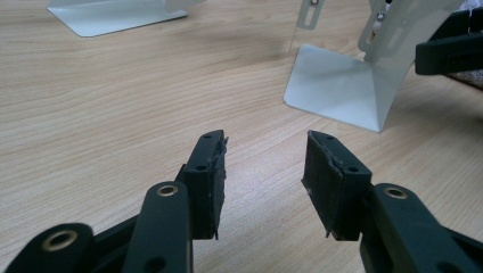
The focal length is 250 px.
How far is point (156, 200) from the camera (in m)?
0.066
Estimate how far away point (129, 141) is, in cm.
16.2
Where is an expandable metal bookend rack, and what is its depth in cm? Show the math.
Pixel: (343, 88)
Endpoints: (304, 110), (457, 14)
Size in pixels = sqrt((457 - 304)**2 + (110 - 14)**2) = 181 px
Physical size ~ 16.6 cm
Depth = focal length * physical size / size in pixels = 250 * 16.6 / 181 = 22.9 cm
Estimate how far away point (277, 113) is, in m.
0.206
